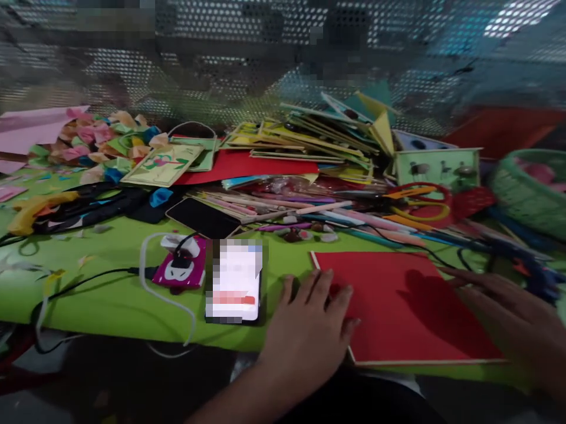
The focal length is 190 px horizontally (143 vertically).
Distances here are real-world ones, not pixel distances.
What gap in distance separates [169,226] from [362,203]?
415 mm

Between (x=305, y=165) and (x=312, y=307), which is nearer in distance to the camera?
(x=312, y=307)

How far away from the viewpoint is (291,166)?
0.378 metres

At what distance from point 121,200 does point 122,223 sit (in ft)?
0.275

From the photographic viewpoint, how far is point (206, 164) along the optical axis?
41.9cm

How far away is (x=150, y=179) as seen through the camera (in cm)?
37.0

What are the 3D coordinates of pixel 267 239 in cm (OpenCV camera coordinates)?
(-3.1, 6.7, 34.6)

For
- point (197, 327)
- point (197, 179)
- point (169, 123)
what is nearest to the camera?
point (197, 327)

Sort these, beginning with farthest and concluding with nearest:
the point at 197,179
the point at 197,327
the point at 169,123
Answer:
1. the point at 169,123
2. the point at 197,179
3. the point at 197,327

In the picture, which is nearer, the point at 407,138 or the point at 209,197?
the point at 209,197

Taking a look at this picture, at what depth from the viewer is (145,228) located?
306 mm

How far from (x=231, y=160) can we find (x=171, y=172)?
0.145 metres

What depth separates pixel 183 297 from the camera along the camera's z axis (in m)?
0.237

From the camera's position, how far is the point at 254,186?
39.6 centimetres

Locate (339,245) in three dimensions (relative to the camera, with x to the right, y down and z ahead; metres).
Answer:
(0.100, 0.081, 0.375)

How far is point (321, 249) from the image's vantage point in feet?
1.178

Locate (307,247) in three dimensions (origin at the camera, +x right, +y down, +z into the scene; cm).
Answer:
(4.0, 8.6, 35.6)

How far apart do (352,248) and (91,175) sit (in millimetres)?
592

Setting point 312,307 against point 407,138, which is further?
point 407,138

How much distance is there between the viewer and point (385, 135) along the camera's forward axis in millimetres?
421

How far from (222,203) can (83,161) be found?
37.8cm

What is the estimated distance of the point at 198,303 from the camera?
23.7 centimetres

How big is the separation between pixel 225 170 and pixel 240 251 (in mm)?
229
